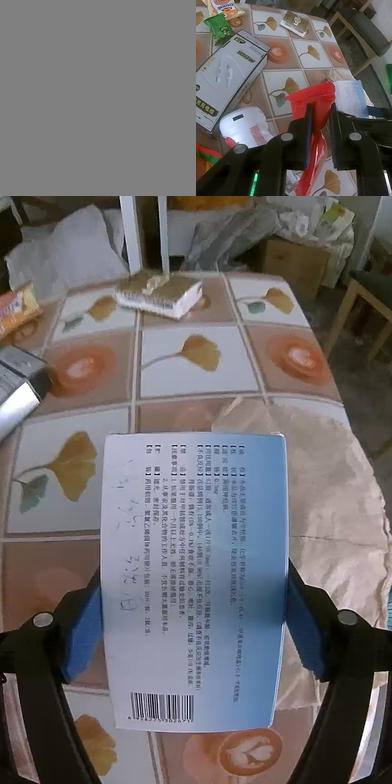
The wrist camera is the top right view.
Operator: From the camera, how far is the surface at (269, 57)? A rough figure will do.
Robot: 31 cm
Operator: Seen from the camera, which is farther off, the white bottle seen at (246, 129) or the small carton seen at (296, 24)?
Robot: the small carton
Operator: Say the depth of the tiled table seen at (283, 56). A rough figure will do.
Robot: 33 cm
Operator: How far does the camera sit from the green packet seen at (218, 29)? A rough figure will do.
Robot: 26 cm
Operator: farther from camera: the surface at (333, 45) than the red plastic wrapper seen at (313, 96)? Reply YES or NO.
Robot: YES
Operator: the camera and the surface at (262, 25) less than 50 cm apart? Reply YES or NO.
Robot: YES
